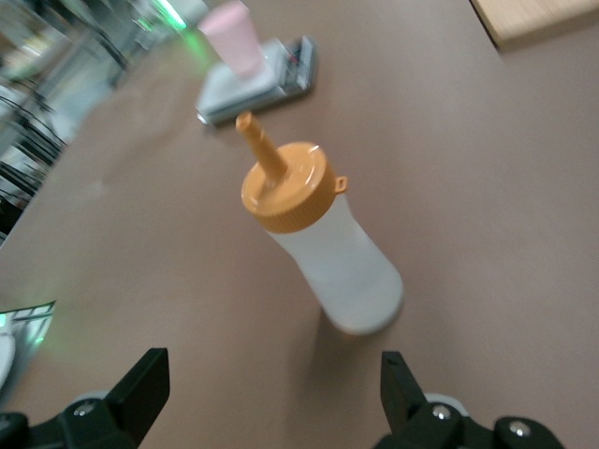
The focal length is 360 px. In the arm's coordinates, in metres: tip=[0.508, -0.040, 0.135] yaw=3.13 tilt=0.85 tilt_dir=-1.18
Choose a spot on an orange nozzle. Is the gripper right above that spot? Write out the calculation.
Orange nozzle: at (267, 154)
Going straight down, the gripper lands at: (361, 406)
Gap right in the image ~ 0.016 m, after correcting for the viewing angle (in raw pixels, the point is left of the landing spot)
Gap up in the image ~ 0.082 m
Image right, in the arm's axes = (cos(yaw), sin(yaw)) = (cos(3.13), sin(3.13)) = (-1.000, 0.012)
Image up, in the arm's axes = (-sin(yaw), cos(yaw)) = (-0.012, -1.000)
Move = gap right * image right + gap up * image up = 0.016 * (-1.000, 0.012) + 0.082 * (-0.012, -1.000) = (-0.017, -0.082) m
Goal = tip + move = (0.508, -0.040) + (-0.017, -0.082) = (0.491, -0.122) m
Length of the move = sqrt((-0.017)**2 + (-0.082)**2) = 0.084 m
Lined up (within 0.02 m)? 0.084 >= 0.02, so no
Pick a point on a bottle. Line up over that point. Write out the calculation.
Bottle: at (292, 191)
Going straight down, the gripper lands at: (361, 406)
Gap right in the image ~ 0.020 m, after correcting for the viewing angle (in raw pixels, the point is left of the landing spot)
Gap up in the image ~ 0.072 m
Image right, in the arm's axes = (cos(yaw), sin(yaw)) = (cos(3.13), sin(3.13)) = (-1.000, 0.012)
Image up, in the arm's axes = (-sin(yaw), cos(yaw)) = (-0.012, -1.000)
Move = gap right * image right + gap up * image up = 0.020 * (-1.000, 0.012) + 0.072 * (-0.012, -1.000) = (-0.021, -0.072) m
Goal = tip + move = (0.508, -0.040) + (-0.021, -0.072) = (0.487, -0.112) m
Length of the move = sqrt((-0.021)**2 + (-0.072)**2) = 0.075 m
Lined up before the move (within 0.02 m)? 0.075 >= 0.02, so no
